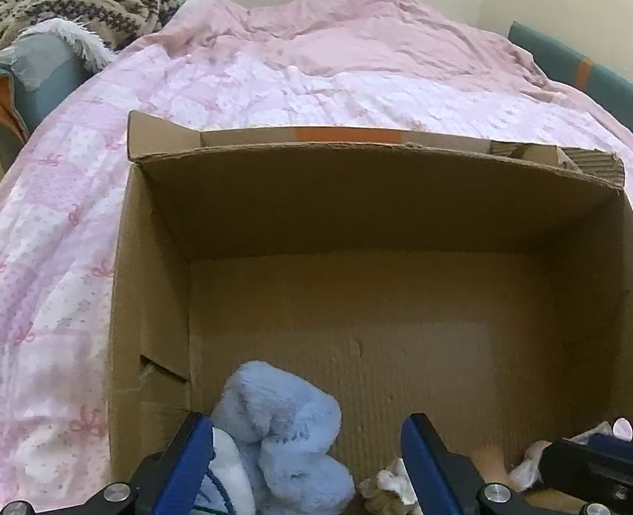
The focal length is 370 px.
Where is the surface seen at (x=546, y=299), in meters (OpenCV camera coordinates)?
(0.180, 0.026, 0.250)

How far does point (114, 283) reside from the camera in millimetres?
122

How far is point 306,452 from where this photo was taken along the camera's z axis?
0.151 m

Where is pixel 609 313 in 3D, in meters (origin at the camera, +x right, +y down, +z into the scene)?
(0.196, 0.028, 0.191)

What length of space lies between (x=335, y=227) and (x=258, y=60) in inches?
27.34

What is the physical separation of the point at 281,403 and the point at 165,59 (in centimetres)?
73.9

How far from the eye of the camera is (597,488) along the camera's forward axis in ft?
0.281

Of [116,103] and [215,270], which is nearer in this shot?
[215,270]

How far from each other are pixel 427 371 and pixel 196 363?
0.470ft

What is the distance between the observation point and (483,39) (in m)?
1.095

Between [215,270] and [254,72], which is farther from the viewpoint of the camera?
[254,72]

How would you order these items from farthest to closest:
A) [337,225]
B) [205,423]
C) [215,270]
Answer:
1. [215,270]
2. [337,225]
3. [205,423]

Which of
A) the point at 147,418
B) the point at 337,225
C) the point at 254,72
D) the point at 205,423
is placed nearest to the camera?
the point at 205,423

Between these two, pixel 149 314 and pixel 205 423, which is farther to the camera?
pixel 149 314

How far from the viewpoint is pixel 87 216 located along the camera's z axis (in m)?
0.313

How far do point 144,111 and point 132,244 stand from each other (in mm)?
403

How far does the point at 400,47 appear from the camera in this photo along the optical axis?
3.373 ft

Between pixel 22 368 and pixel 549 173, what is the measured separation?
1.209ft

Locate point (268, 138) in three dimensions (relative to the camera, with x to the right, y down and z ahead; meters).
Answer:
(-0.042, -0.108, 0.322)

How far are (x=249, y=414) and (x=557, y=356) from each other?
0.745 ft

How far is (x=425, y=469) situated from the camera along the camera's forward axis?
8.4 cm

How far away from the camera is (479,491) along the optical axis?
6.8 cm

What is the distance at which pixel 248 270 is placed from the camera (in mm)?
239
